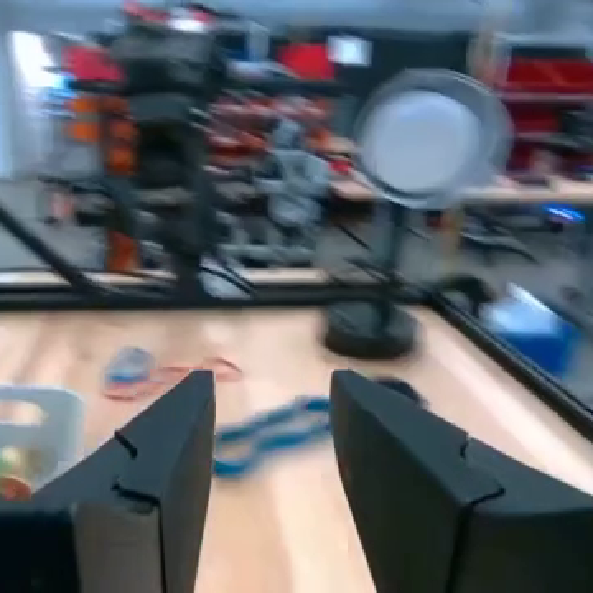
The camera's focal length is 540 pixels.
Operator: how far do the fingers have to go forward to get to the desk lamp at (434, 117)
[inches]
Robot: 15.7 inches.
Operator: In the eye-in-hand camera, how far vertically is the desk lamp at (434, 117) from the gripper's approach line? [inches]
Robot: Up 1.6 inches.
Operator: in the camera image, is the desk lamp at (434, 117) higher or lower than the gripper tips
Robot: Higher.
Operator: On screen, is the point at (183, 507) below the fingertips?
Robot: Yes.
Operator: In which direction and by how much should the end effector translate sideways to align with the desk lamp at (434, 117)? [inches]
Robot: Right 7.0 inches.
